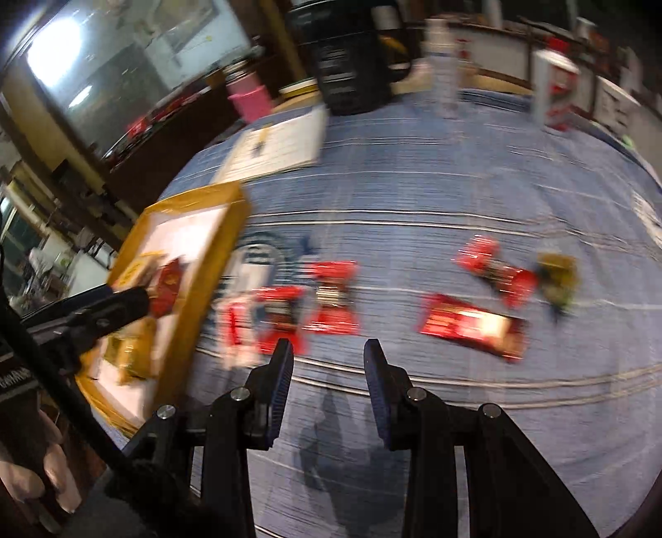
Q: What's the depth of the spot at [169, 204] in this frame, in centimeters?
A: 34.0 centimeters.
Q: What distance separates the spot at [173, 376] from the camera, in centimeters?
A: 19.0 centimeters.
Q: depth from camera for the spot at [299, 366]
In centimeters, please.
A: 19.1 centimeters.
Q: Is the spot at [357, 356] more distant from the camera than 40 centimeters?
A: No.
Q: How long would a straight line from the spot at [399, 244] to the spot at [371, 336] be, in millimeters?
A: 87 millimeters.
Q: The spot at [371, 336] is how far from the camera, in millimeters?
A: 188 millimeters.
